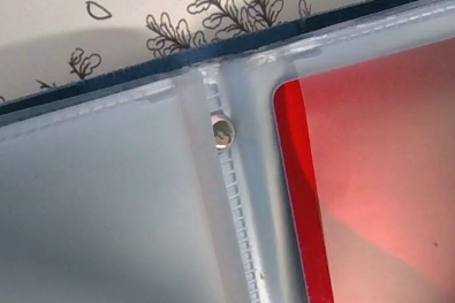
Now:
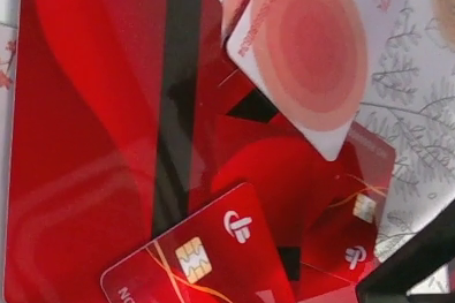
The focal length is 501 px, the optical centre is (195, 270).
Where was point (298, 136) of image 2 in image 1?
out of view
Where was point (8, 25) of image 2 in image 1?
out of view
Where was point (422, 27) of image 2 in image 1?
out of view
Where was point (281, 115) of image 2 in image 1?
out of view
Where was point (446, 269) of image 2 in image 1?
out of view
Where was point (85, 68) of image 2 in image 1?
out of view
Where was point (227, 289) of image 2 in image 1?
out of view
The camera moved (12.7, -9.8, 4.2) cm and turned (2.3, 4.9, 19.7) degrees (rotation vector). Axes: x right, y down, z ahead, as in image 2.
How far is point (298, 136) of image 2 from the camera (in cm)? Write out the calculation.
Match in image 1: out of view, so can't triangulate
Estimated depth ≈ 15.9 cm
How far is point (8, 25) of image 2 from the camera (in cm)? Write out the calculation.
Match in image 1: out of view, so can't triangulate
Estimated depth ≈ 11.0 cm
